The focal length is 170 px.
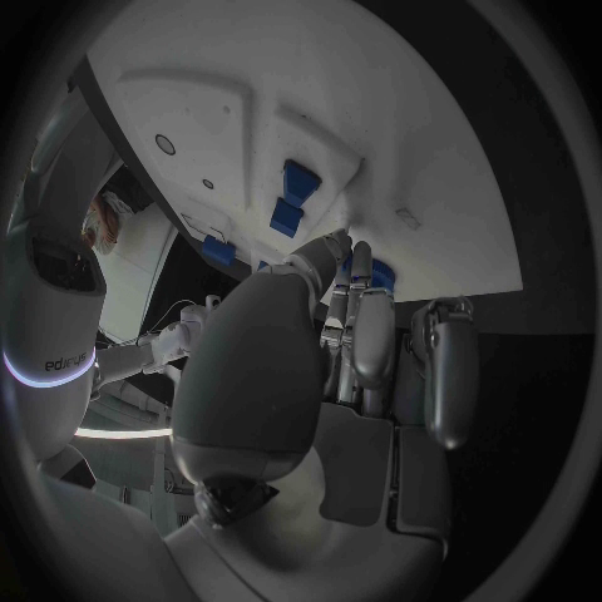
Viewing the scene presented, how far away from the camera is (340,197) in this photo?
4.28 inches

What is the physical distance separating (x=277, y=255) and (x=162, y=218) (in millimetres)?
1587

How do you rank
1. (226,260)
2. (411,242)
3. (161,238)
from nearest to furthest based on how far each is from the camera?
1. (411,242)
2. (226,260)
3. (161,238)

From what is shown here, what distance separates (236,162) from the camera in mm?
98

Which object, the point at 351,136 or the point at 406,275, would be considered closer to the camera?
the point at 351,136

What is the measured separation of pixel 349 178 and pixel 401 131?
3.5 cm

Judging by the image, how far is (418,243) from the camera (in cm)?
11.1

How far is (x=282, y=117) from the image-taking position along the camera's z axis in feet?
0.213

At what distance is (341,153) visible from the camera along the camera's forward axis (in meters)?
0.073

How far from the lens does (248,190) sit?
0.132 m

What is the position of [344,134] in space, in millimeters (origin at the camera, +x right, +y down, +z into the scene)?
(21, -67, 68)

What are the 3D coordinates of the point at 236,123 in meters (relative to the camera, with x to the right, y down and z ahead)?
(-0.037, -0.079, 0.070)

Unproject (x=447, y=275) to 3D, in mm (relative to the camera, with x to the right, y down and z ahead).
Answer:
(132, -19, 122)

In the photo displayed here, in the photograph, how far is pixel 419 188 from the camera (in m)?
0.074

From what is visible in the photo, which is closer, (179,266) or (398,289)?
(398,289)

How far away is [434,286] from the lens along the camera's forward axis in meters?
0.146

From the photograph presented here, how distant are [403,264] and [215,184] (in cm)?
18.3

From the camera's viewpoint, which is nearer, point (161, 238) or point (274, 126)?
point (274, 126)

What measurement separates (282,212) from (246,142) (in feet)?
0.157

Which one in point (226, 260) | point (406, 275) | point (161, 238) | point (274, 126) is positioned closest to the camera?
point (274, 126)

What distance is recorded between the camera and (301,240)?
0.540 feet

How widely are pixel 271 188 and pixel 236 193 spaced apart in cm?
4.2

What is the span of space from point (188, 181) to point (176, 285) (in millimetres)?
1519
